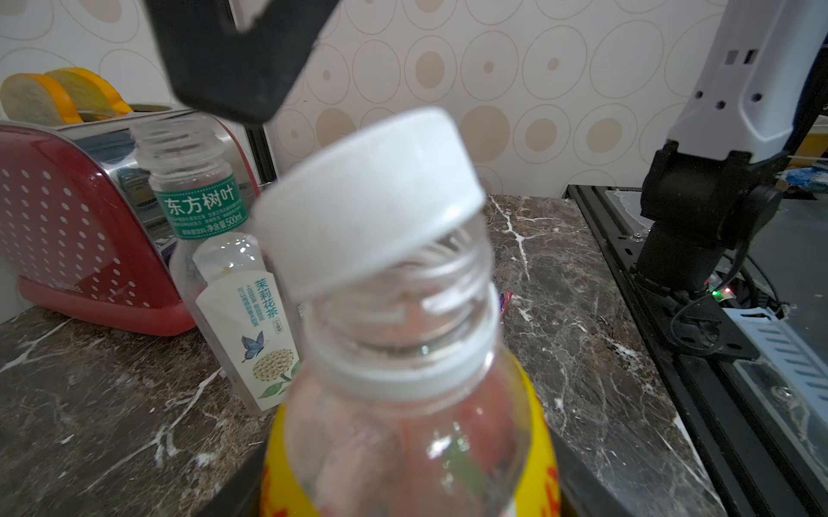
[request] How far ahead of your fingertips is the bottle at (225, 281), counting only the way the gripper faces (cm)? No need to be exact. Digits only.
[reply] 9
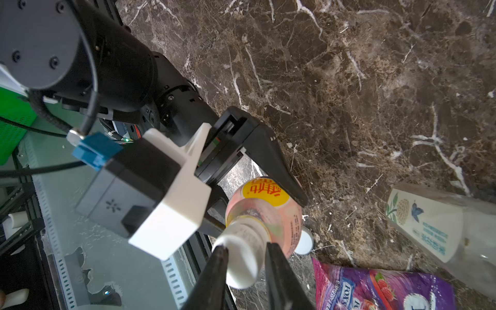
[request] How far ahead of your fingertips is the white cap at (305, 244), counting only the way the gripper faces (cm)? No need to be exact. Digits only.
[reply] 13
